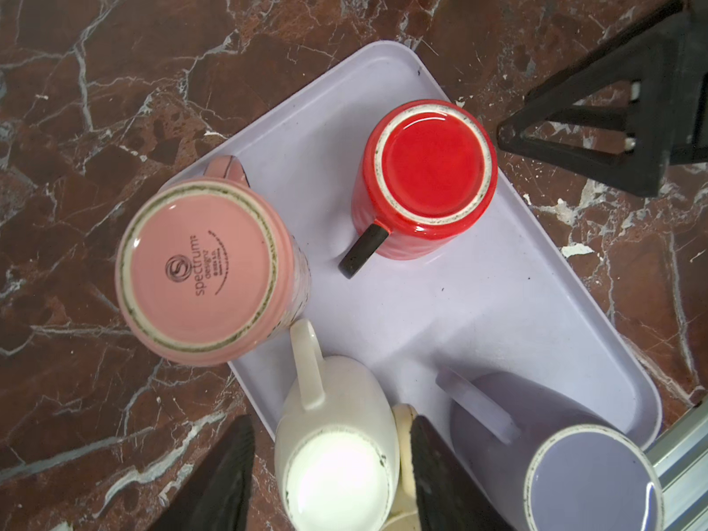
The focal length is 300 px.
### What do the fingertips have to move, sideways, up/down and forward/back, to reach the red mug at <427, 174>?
0.057 m right, 0.053 m up and 0.120 m forward.

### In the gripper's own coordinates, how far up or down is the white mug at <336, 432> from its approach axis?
0.046 m down.

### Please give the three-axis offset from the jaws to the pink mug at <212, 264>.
0.058 m left, 0.023 m up and 0.068 m forward.

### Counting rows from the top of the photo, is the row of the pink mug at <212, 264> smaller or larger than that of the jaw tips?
Smaller.

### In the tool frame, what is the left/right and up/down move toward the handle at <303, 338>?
0.020 m left and 0.043 m down.

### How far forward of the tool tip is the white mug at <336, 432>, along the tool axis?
0.034 m.

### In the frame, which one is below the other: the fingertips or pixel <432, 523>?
Pixel <432, 523>.

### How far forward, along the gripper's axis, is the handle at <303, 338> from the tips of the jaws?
0.097 m.

